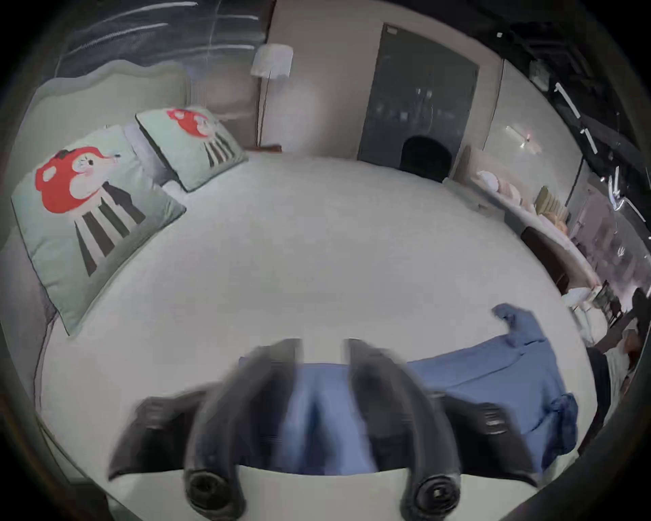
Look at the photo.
I'd like to know the distance between point (331, 146) and point (227, 175). Measure in cm.
Answer:
roughly 205.0 centimeters
From this vantage point, how far off is point (366, 166)? Measure in cm.
Answer:
roughly 93.9 centimeters
Give the depth of point (293, 287) relative to the camera. Measure in cm.
Answer:
roughly 28.5 centimeters
Point (331, 146) or point (231, 239): which one is farther away from the camera?
Answer:
point (331, 146)
Determine the distance from point (309, 166) to point (336, 105). Measure in cm.
Answer:
roughly 186.1 centimeters
From where the camera stands, is point (336, 105) or point (309, 166) closer?
Answer:
point (309, 166)
How far away from the viewer does point (227, 175) sit? Measure in cm.
Answer:
roughly 62.2 centimeters
